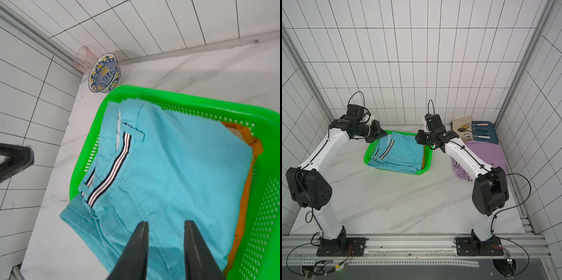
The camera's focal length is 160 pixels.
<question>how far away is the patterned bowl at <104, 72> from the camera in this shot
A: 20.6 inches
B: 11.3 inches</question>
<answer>A</answer>
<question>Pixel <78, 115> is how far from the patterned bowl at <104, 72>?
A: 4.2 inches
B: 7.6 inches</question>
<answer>B</answer>
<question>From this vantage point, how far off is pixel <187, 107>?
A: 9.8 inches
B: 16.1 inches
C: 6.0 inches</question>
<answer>A</answer>
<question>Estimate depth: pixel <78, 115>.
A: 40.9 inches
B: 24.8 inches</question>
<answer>B</answer>
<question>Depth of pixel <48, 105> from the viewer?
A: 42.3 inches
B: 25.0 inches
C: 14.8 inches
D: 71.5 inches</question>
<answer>B</answer>
